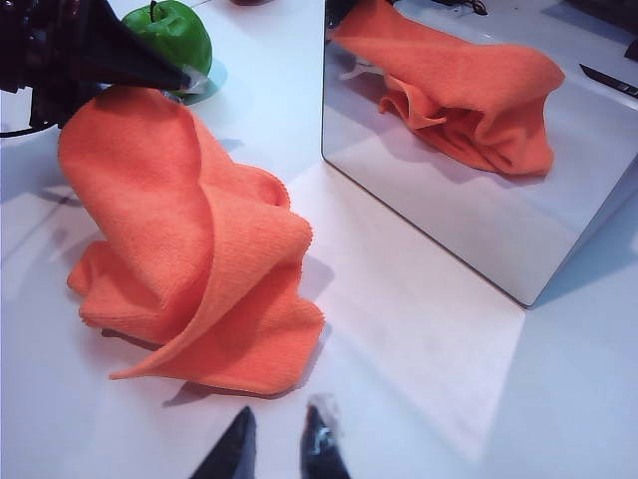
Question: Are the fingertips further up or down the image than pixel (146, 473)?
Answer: Up.

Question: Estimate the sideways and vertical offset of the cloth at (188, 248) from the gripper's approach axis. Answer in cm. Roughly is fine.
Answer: 7cm to the left; 5cm down.

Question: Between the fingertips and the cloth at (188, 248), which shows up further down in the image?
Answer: The fingertips.

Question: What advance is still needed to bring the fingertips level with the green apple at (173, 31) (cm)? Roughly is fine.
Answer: 35cm.

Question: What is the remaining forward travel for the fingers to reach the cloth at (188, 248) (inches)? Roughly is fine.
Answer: 6in.

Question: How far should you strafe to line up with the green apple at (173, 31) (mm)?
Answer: 124mm to the left.

